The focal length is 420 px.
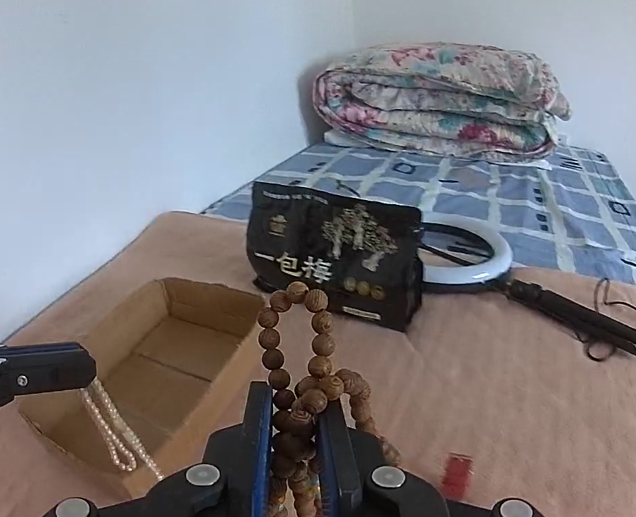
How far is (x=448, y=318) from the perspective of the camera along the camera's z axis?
0.520 m

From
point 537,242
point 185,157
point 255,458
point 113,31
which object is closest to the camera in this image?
point 255,458

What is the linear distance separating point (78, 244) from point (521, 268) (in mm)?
720

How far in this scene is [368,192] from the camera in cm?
92.9

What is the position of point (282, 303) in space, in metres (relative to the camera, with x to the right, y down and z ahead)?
(-0.011, 0.014, 0.131)

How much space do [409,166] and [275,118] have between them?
39.2cm

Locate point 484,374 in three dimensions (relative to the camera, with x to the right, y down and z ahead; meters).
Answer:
(0.186, 0.125, 0.428)

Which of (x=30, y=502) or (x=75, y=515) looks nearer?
(x=75, y=515)

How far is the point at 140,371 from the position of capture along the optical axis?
0.446 m

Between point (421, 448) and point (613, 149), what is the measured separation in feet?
5.126

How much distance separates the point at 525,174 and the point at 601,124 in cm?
66.1

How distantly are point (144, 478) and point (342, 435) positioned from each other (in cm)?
26.5

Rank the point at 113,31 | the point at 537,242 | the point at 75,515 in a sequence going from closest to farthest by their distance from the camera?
1. the point at 75,515
2. the point at 113,31
3. the point at 537,242

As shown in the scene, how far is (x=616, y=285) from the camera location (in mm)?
546

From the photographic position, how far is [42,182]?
0.542 meters

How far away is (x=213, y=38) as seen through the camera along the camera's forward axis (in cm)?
83.3

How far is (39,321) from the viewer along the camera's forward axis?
53.3 centimetres

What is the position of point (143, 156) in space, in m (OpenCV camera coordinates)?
(-0.326, -0.197, 0.733)

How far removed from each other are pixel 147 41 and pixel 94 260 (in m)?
0.422

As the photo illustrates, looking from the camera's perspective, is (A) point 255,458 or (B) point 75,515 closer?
(B) point 75,515

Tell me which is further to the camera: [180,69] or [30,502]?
[180,69]

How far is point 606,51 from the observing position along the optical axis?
1.155 metres

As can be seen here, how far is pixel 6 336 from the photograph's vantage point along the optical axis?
0.513m
